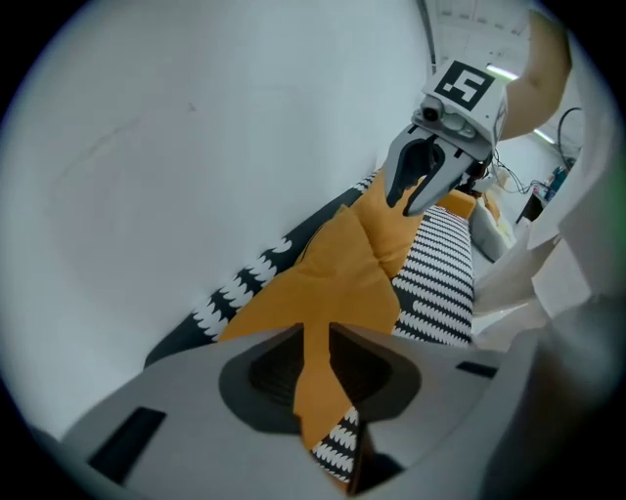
**Question:** Which is more close to camera, the point at (344, 373) or the point at (236, 250)?
**Answer:** The point at (344, 373).

**Question:** Checking: how far is the point at (448, 217) from my camera right now?
**Answer:** About 82.7 centimetres.

**Question:** Would you say the point at (262, 213) or the point at (391, 130) is farther from the camera?
**Answer:** The point at (391, 130).

**Question:** Pick the farther one: the point at (256, 168) or the point at (390, 195).
**Answer:** The point at (256, 168).

**Question:** Estimate, in the real 3D scene, the distance from the point at (344, 373) to the point at (448, 217).
**Answer:** About 125.0 centimetres.

